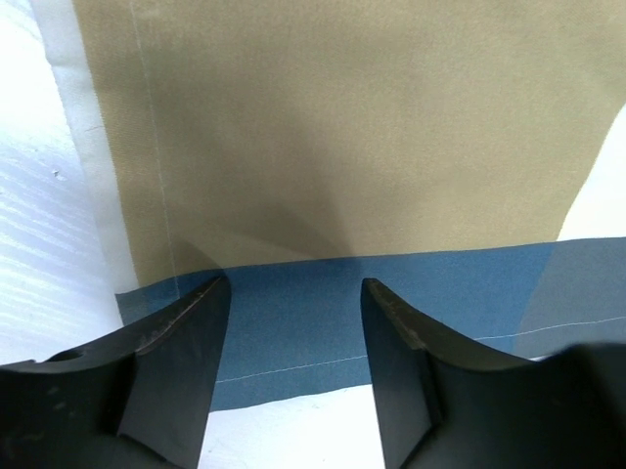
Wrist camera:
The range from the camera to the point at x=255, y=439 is 0.21 metres.
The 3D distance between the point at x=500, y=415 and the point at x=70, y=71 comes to 0.12 metres.
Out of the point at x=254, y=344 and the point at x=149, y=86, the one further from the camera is the point at x=254, y=344.
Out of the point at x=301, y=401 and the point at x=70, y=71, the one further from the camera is the point at x=301, y=401.
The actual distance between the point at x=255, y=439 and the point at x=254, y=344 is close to 0.08 metres.
